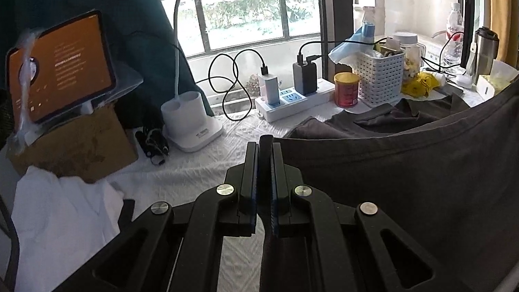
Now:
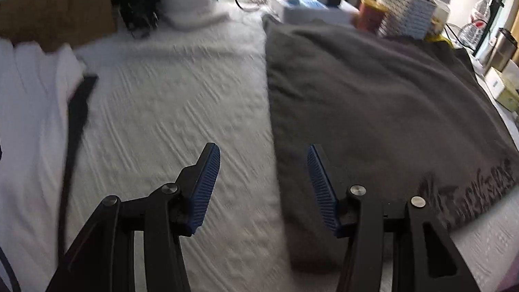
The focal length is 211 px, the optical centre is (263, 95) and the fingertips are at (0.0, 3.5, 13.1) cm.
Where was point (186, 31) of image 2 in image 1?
[192, 153]
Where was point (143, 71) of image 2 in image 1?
[168, 194]
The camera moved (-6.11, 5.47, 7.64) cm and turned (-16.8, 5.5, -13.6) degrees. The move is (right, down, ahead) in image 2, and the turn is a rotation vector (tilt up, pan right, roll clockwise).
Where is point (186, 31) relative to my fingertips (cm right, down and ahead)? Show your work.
Same point in image 1: (192, 153)
Lens distortion: too large to triangulate
Depth by eye: about 27.6 cm
Right of the camera: about -11.0 cm
Down from the camera: about -9.1 cm
Offset = (right, down, depth) - fingertips = (-11.0, -9.1, 27.6) - (0.0, 3.5, 13.1) = (-11.0, -12.6, 14.5) cm
Is that point where the fingertips would close? no
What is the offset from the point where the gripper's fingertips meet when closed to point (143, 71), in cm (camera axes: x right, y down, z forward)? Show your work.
Same point in image 1: (168, 194)
Lens distortion: too large to triangulate
Depth by eye: about 20.6 cm
Right of the camera: about -13.3 cm
Down from the camera: about -2.7 cm
Offset = (right, down, depth) - fingertips = (-13.3, -2.7, 20.6) - (0.0, 3.5, 13.1) = (-13.3, -6.2, 7.5) cm
Is that point where the fingertips would close? no
